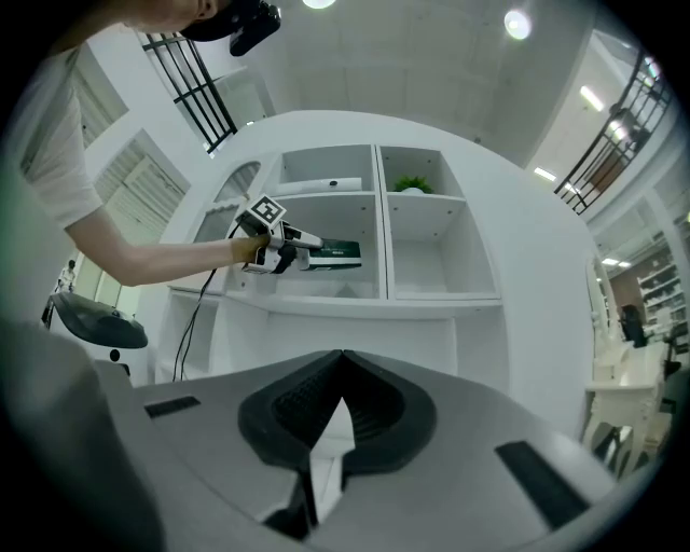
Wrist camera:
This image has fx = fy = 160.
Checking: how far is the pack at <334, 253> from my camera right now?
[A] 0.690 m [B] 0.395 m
B

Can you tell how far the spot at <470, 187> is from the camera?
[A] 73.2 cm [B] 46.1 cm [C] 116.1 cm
A

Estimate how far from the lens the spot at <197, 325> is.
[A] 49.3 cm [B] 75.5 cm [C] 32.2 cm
A

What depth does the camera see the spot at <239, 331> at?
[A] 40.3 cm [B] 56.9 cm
A

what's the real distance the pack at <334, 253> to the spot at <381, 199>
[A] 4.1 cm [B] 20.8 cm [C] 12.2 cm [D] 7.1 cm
B

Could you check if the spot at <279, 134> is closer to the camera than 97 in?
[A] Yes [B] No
A

